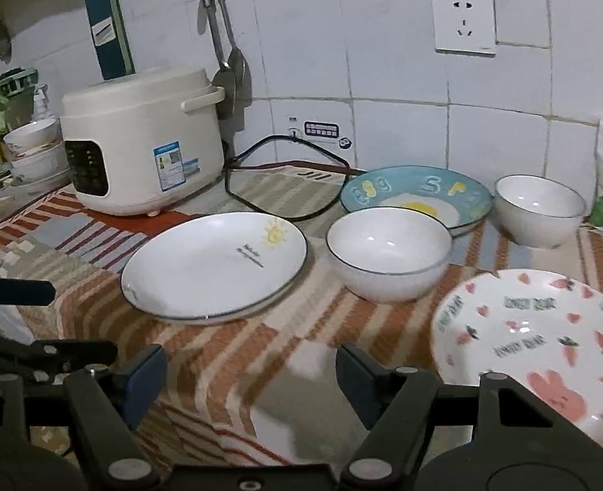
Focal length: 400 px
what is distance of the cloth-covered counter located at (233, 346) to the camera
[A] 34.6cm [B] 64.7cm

[A]

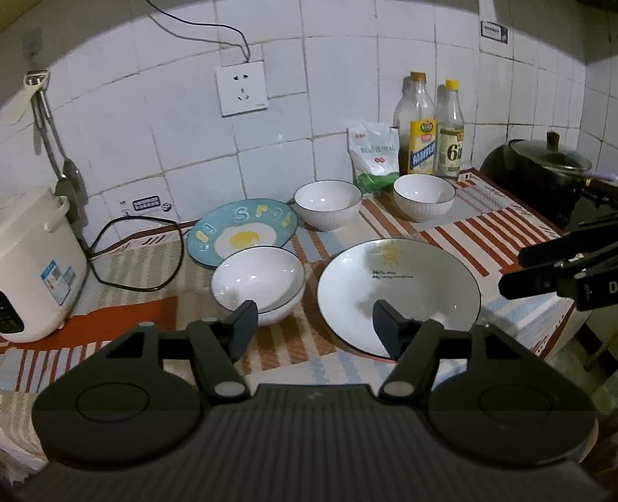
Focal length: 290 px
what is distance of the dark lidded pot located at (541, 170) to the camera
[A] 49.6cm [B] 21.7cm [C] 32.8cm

[A]

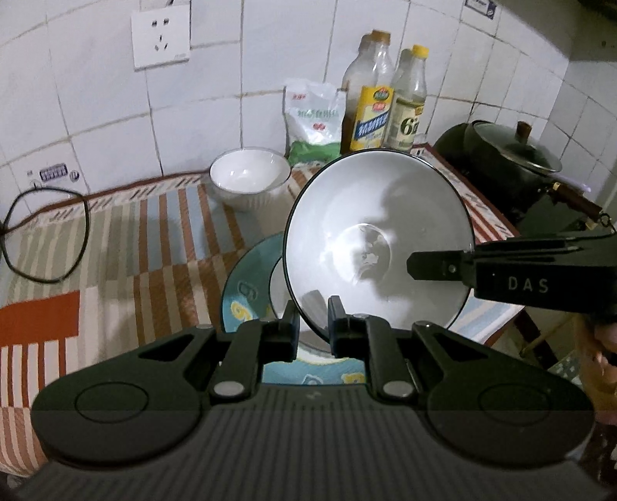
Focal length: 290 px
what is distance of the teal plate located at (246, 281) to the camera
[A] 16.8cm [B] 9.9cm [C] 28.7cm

[C]

